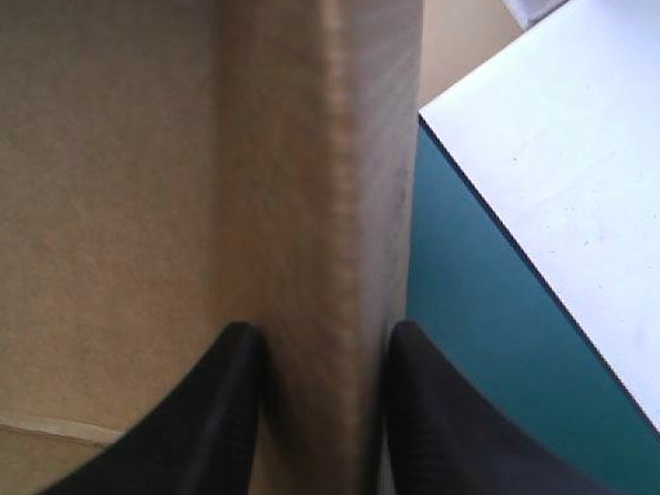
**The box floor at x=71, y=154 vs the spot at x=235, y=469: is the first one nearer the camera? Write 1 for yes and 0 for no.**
0

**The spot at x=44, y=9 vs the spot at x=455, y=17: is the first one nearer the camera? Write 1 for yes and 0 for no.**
1

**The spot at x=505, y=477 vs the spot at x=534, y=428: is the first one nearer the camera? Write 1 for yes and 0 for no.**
1

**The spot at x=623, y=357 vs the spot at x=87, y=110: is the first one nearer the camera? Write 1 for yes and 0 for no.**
0

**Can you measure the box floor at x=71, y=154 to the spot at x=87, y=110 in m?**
0.013

